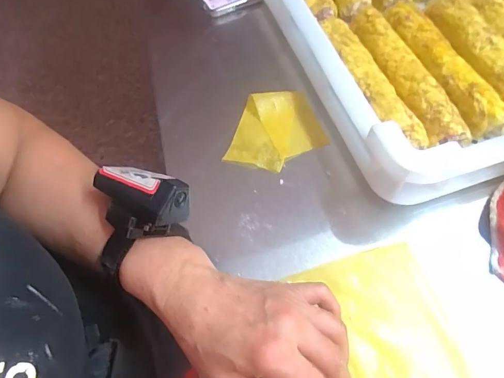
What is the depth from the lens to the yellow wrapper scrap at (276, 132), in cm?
40.2
